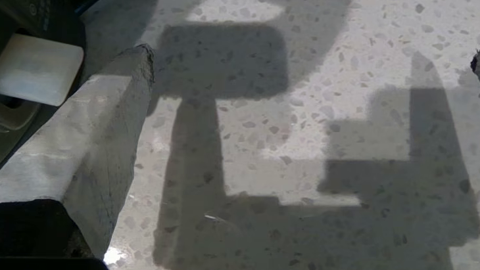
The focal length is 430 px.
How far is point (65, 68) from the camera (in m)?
0.125
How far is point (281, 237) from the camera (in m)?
0.149
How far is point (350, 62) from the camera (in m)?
0.177
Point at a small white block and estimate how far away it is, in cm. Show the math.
Location: (33, 73)
Opposite edges: (28, 100), (41, 39)
Size in the image = √((41 − 28)² + (100 − 39)²) = 62 px
Physical size ≈ 1.8 cm
Depth = focal length × physical size / size in the image = 430 × 1.8 / 62 = 12.5 cm
